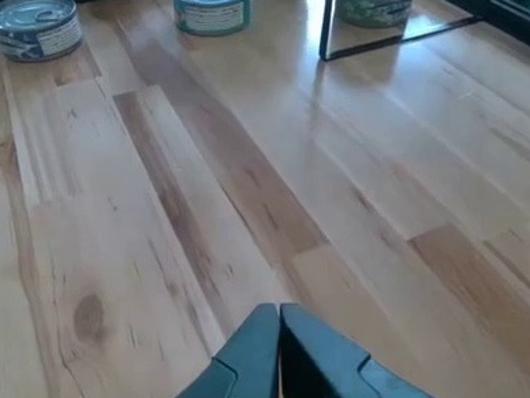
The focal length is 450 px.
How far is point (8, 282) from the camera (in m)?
0.27
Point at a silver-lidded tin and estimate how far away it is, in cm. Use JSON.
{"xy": [33, 23], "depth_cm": 42.6}
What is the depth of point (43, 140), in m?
0.36
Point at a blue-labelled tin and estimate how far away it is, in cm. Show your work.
Pixel: (209, 19)
Opposite edges: (176, 17), (249, 17)
Apparent span = 249 - 176 = 73 px
Actual span ≈ 7.7 cm
Depth = focal length × actual span / apparent span = 450 × 7.7 / 73 = 47.5 cm
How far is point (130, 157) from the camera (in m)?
0.34
